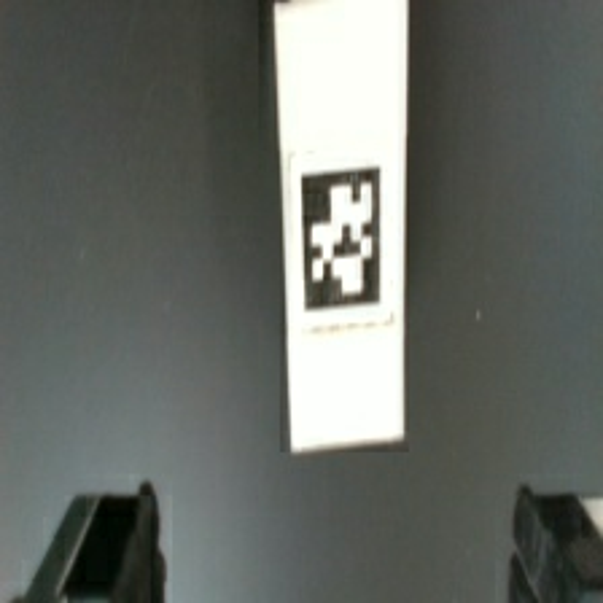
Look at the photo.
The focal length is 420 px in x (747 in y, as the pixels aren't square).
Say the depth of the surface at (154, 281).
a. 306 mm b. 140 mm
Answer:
b. 140 mm
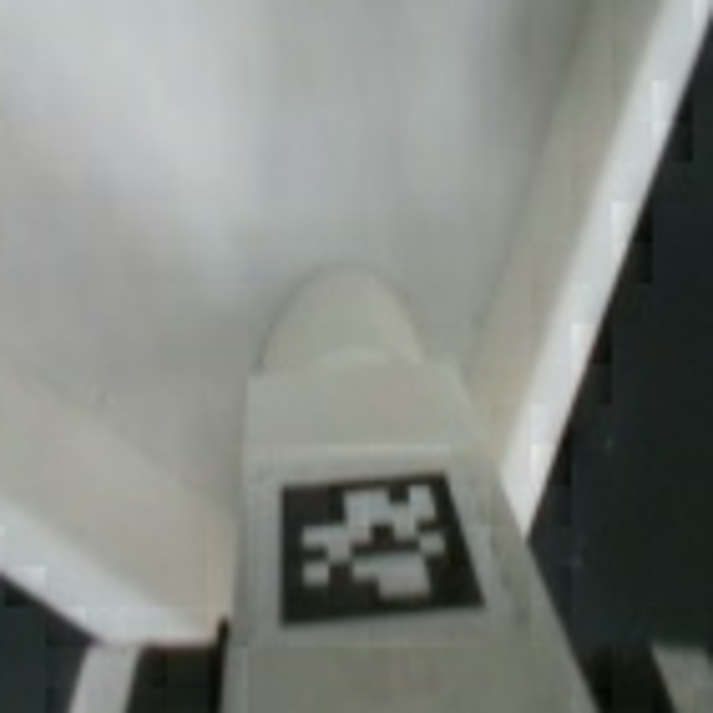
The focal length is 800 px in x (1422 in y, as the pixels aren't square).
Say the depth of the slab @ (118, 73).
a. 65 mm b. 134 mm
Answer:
b. 134 mm
